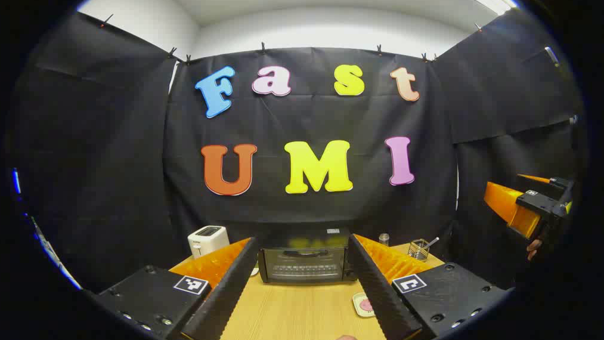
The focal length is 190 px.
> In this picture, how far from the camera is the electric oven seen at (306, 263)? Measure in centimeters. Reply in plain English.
In camera coordinates, the electric oven seen at (306, 263) has a depth of 57.9 cm.
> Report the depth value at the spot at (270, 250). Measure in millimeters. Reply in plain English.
The spot at (270, 250) sits 560 mm from the camera.
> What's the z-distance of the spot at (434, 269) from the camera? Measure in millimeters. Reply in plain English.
Seen from the camera, the spot at (434, 269) lies at a depth of 69 mm.
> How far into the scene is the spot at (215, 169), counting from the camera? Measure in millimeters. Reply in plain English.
The spot at (215, 169) lies at roughly 922 mm from the camera.
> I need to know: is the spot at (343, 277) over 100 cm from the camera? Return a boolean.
false
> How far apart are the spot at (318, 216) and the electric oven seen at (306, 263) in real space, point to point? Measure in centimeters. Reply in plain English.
The electric oven seen at (306, 263) lies at a distance from the spot at (318, 216) of about 35.5 cm.
